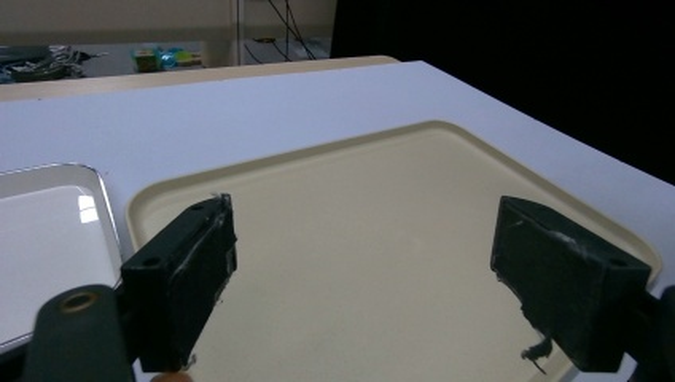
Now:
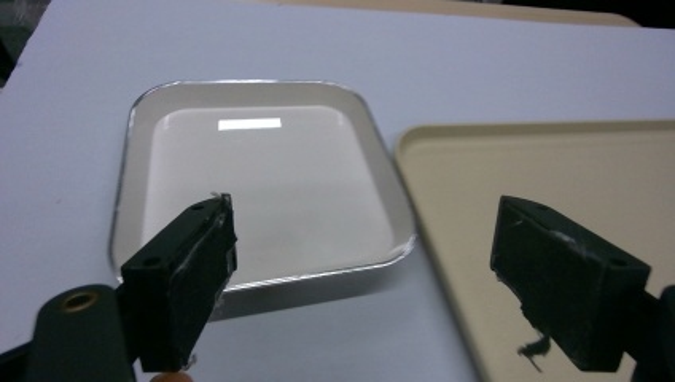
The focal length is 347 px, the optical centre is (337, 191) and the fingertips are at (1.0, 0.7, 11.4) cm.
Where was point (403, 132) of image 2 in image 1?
[139, 191]
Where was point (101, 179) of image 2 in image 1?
out of view
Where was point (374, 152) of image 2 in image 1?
[105, 216]
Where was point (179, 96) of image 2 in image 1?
out of view
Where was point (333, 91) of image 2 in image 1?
[68, 169]
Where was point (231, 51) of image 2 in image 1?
out of view
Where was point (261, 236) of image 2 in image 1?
out of view
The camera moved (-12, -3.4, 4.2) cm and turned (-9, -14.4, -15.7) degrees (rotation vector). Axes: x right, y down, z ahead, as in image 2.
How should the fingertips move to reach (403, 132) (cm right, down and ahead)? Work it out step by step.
Match in image 1: (139, 191)
Lens distortion: small
Without the rotation = (139, 191) rotated by (9, 14.4, 15.7) degrees = (252, 101)
Shift in x = 252 − 403 = -151 px
Pixels from centre = 252 − 337 = -85 px
Depth = (focal length × move right − pixels from centre × move ahead) ÷ shift = (347 × (-12) − (-85) × 4.2) ÷ (-151) = (-4164 − (-357)) ÷ (-151) = -3807 ÷ (-151) = 25.2 cm
Right of the camera = (x − centre x) × depth ÷ focal length = (403 − 337) × 25.2 ÷ 347 = 4.8 cm
Down from the camera = (y − centre y) × depth ÷ focal length = (132 − 191) × 25.2 ÷ 347 = -4.3 cm
Offset = (right, down, depth) − fingertips = (4.8, -4.3, 25.2) − (1.0, 0.7, 11.4) = (3.8, -5.0, 13.8) cm
Between the fingers? no
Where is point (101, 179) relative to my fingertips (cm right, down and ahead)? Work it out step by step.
Match in image 1: out of view, so can't triangulate
Depth ≈ 19.5 cm
Right of the camera ≈ -13.5 cm
Down from the camera ≈ -0.7 cm
Offset = (right, down, depth) − fingertips = (-13.5, -0.7, 19.5) − (1.0, 0.7, 11.4) = (-14.5, -1.4, 8.1) cm
Between the fingers? no
